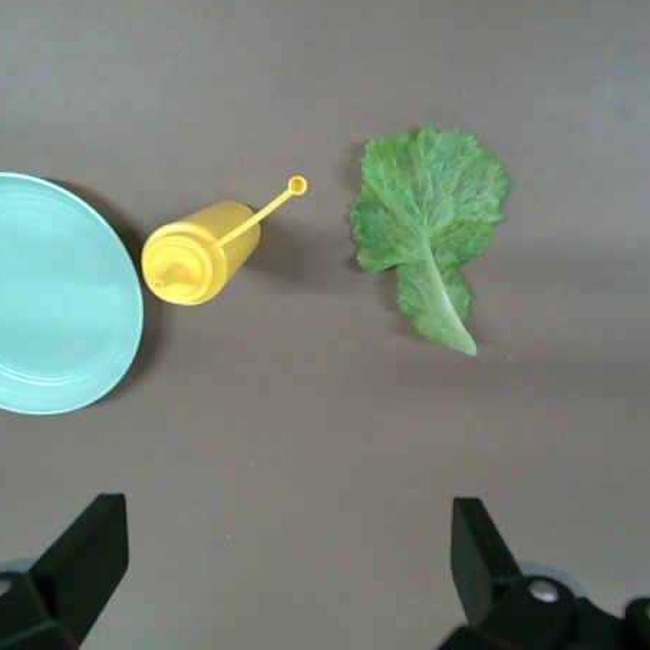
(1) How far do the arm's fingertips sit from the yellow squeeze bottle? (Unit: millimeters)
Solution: It's 168 millimetres.
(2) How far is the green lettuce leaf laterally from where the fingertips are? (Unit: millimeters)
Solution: For the green lettuce leaf: 82 millimetres to the right.
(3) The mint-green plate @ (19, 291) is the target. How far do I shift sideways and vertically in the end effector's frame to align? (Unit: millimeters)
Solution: To line the gripper up with the mint-green plate @ (19, 291) in its own frame, it should move 243 millimetres to the left and 39 millimetres up.
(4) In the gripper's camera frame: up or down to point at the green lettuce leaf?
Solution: Up, in the image.
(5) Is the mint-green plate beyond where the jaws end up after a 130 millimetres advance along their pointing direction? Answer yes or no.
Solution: yes
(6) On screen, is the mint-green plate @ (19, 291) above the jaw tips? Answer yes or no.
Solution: Yes.
